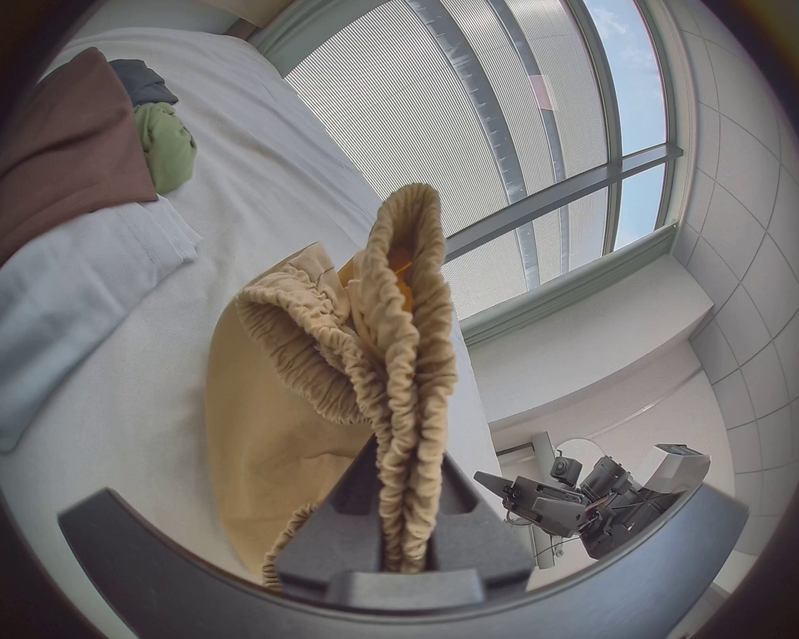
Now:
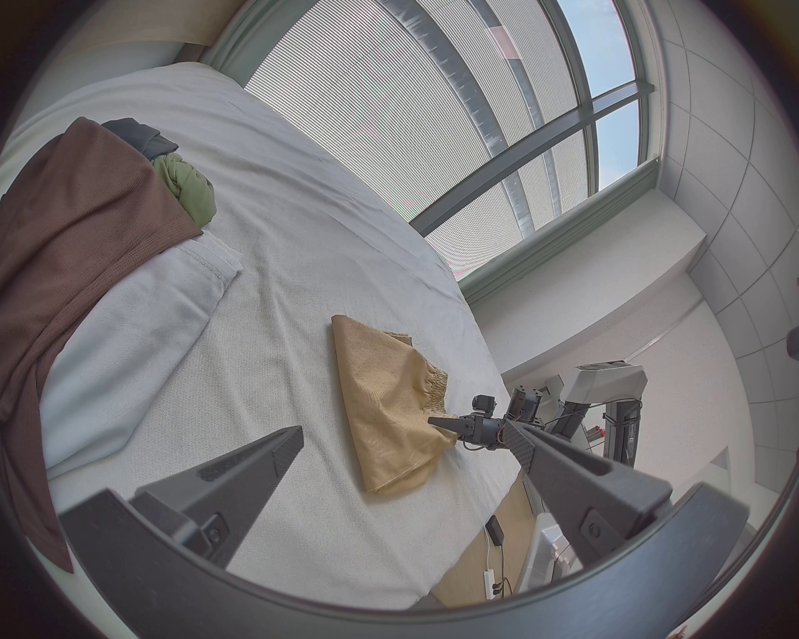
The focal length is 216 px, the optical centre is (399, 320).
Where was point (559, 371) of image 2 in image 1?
[547, 429]
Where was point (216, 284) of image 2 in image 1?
[146, 269]
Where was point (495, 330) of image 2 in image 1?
[486, 378]
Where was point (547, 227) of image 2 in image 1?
[554, 282]
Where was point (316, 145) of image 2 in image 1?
[338, 154]
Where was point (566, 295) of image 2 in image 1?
[564, 352]
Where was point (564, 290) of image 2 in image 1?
[561, 347]
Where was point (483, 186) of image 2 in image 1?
[498, 231]
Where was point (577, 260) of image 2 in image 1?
[579, 318]
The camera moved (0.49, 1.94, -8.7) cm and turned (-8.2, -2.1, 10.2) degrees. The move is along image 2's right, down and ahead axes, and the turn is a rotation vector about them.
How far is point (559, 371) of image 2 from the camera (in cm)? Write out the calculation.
In image 1: (547, 429)
Lens distortion: too large to triangulate
Estimated depth ≈ 211.1 cm
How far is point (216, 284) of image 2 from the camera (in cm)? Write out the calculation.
In image 1: (146, 269)
Lens distortion: too large to triangulate
Estimated depth ≈ 19.1 cm
